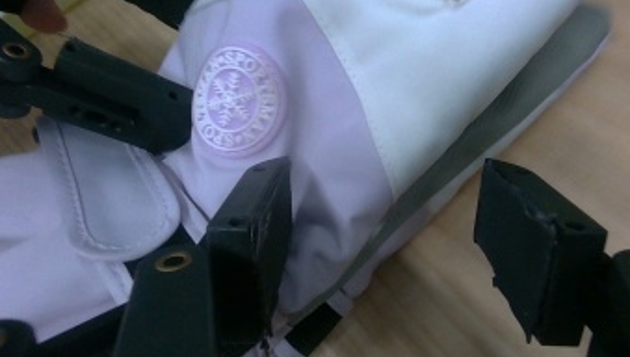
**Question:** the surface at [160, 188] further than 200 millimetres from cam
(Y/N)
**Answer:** N.

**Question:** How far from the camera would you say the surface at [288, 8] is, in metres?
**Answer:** Around 0.11 metres.

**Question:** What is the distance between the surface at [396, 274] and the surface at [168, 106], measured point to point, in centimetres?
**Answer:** Around 9 centimetres.

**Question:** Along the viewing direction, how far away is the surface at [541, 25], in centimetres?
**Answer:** Around 9 centimetres.

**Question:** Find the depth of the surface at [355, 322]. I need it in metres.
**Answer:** Around 0.13 metres.

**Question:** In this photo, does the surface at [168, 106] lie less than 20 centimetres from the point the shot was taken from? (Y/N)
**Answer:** Y.

